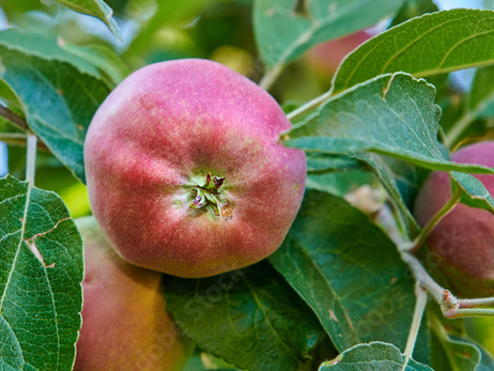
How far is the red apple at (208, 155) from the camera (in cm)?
51.3
